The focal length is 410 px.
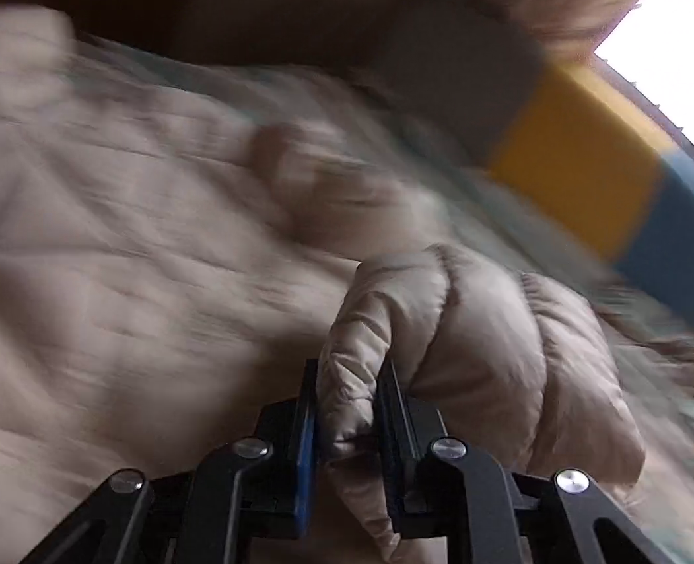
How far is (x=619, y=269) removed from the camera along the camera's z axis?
0.823 meters

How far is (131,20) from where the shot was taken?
45.37 inches

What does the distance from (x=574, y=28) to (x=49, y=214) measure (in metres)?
1.198

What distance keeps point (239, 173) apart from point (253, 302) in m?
0.114

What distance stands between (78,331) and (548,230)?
0.884 m

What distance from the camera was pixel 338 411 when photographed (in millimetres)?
98

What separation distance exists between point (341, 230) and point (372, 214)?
0.99 inches

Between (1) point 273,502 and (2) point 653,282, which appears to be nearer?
(1) point 273,502

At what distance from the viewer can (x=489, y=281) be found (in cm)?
14.0

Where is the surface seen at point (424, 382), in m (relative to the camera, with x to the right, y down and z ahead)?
(0.023, 0.031, 0.120)

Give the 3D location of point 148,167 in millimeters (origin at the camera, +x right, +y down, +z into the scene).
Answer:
(-121, -69, 222)

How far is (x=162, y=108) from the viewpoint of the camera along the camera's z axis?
0.266m

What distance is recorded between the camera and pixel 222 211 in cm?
23.6

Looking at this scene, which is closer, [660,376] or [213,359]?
[213,359]

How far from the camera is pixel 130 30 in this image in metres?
1.185

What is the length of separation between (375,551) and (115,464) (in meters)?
0.086

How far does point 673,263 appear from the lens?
2.564 feet

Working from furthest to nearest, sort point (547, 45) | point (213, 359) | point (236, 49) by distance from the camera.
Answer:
point (236, 49) → point (547, 45) → point (213, 359)

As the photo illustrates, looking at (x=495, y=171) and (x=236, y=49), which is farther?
(x=236, y=49)

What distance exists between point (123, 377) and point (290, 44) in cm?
143.3

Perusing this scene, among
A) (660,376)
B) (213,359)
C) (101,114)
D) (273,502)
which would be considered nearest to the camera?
(273,502)

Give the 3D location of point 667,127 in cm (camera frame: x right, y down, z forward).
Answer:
(99.6, -46.8, 90.4)

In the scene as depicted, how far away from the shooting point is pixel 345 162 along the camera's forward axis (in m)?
0.283
